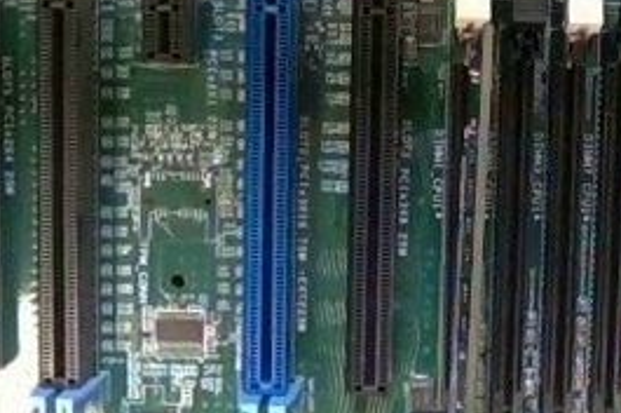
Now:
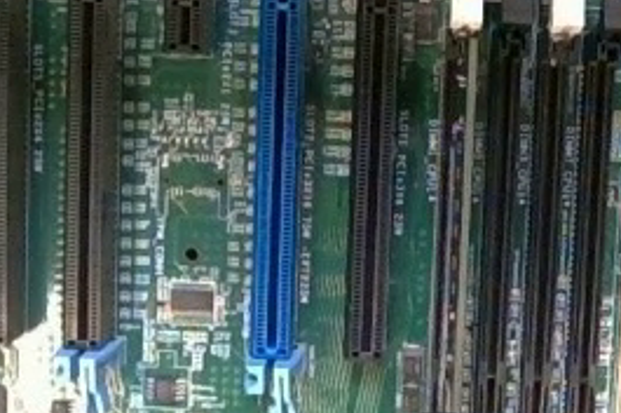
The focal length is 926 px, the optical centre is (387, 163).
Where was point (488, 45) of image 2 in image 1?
[497, 47]
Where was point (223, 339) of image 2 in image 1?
[214, 372]
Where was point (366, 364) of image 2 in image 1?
[370, 398]
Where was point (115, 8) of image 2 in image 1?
[89, 14]
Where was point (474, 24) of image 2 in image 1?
[481, 24]
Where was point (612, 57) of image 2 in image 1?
out of view
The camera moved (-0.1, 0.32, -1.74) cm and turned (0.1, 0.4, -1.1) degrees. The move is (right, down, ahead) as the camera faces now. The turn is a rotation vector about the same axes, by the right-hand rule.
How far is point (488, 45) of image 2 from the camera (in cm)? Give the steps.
Match in image 1: (497, 47)
Lens distortion: small
Without the rotation = (497, 47) rotated by (-0.1, -0.4, 1.1) degrees = (493, 51)
Parallax in y = 51 - 45 = 6 px, too small to triangulate
Estimated depth: about 19.9 cm
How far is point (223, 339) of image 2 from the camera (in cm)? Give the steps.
Match in image 1: (214, 372)
Lens distortion: small
Without the rotation = (214, 372) rotated by (-0.1, -0.4, 1.1) degrees = (203, 371)
Parallax in y = 371 - 339 = 32 px
Pixels from centre = 371 - 163 = 208 px
Depth = (focal length * move down - pixels from centre * move ahead) / parallax = (926 * 0.32 - 208 * (-1.74)) / 32 = (296.32 - (-361.92)) / 32 = 658.24 / 32 = 20.6 cm
